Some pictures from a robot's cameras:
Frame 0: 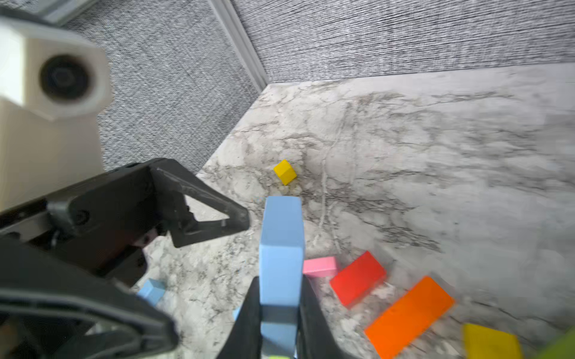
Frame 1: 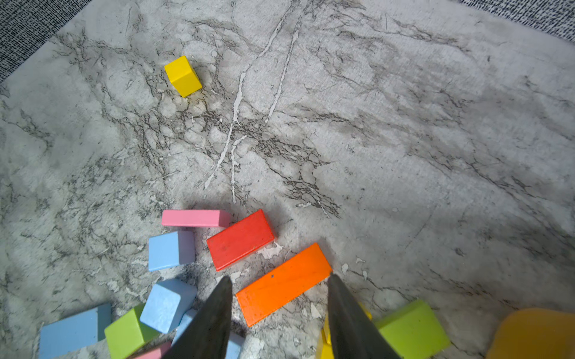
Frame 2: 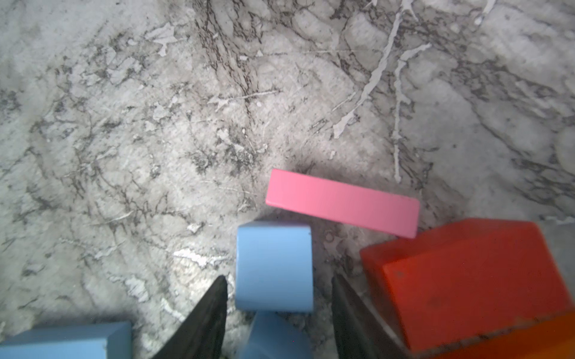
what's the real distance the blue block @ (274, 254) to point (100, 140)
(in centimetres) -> 13.2 centimetres
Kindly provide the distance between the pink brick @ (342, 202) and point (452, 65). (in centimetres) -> 11.1 centimetres
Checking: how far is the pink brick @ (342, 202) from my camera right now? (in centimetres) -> 8.3 centimetres
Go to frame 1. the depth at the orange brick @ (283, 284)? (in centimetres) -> 18.6 centimetres
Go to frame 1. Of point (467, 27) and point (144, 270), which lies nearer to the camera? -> point (144, 270)
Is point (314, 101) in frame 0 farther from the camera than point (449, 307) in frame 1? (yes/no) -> yes
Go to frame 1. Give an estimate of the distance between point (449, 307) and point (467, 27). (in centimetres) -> 32.1 centimetres
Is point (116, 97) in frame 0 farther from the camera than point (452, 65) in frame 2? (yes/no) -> yes
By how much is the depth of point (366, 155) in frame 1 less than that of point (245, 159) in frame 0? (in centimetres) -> 29.5 centimetres
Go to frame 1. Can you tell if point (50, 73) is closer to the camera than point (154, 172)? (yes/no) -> no
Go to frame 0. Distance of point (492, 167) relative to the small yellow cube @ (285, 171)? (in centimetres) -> 29.8 centimetres
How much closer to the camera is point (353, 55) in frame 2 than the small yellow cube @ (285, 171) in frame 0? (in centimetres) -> 26.8 centimetres
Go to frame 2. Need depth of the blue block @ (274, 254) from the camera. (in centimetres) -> 8.1 centimetres
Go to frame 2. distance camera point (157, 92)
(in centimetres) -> 13.1 centimetres
